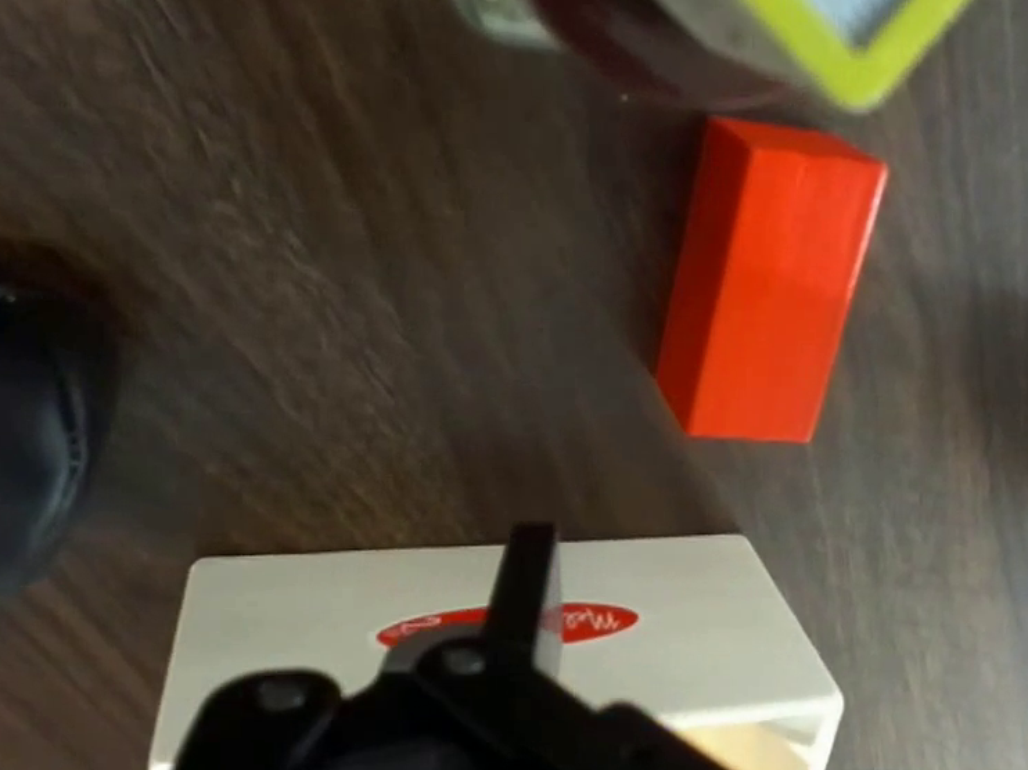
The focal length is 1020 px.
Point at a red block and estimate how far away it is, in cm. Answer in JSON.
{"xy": [786, 201], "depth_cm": 18.9}
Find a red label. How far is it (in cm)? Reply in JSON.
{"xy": [589, 619], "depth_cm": 22.7}
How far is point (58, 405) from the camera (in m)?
0.166
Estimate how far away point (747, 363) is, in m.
0.205
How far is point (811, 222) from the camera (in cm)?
19.2
